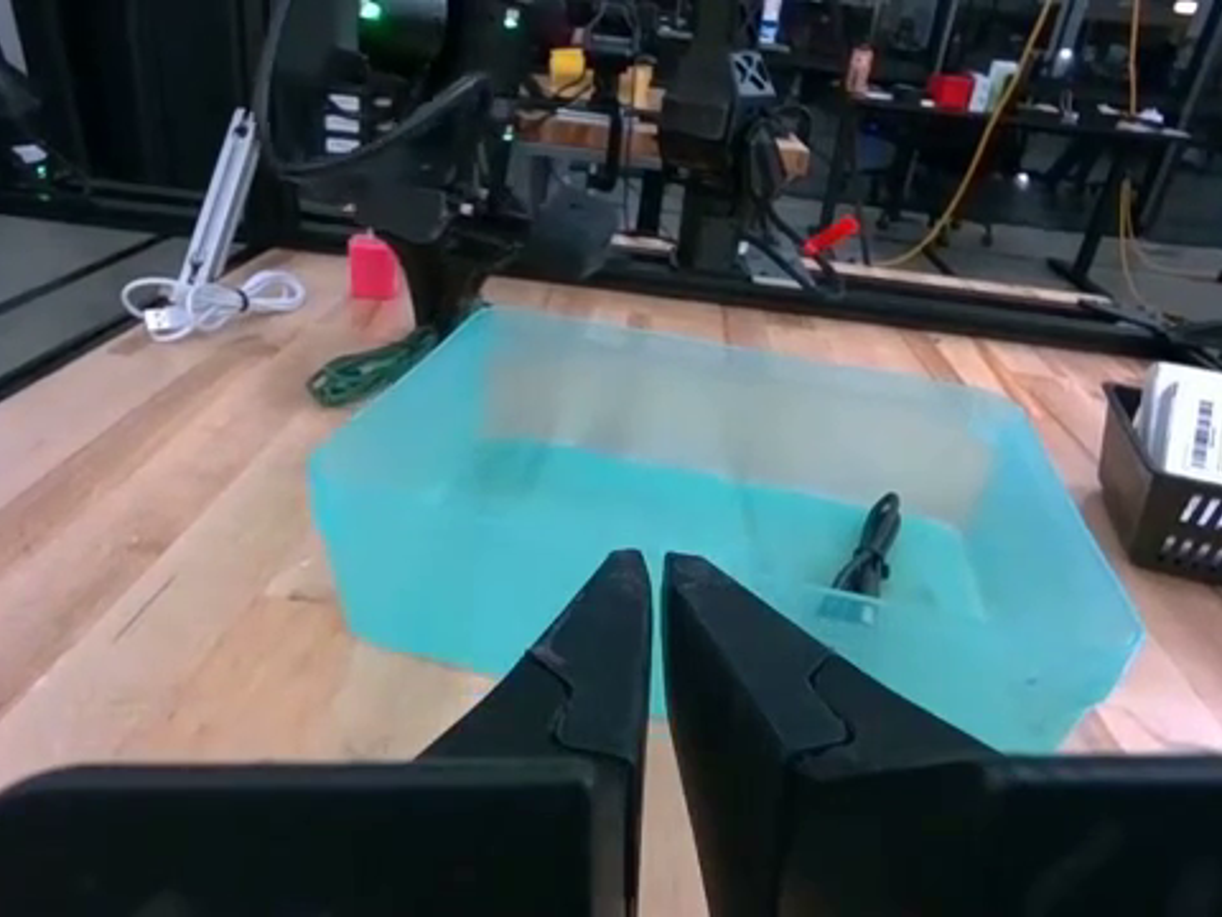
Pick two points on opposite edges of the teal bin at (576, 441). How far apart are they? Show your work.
True size ≈ 25.0 cm
Edges: (311, 463), (1119, 583)
Size in pixels = √((1119 - 311)² + (583 - 463)²) = 817 px
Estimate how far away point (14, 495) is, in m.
0.34
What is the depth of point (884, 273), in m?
0.73
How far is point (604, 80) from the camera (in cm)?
167.7
